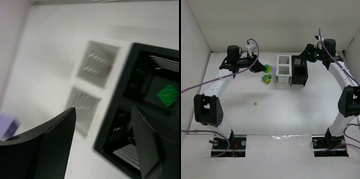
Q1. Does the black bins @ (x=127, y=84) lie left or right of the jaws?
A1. right

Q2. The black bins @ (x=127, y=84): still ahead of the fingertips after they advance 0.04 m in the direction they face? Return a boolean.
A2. true

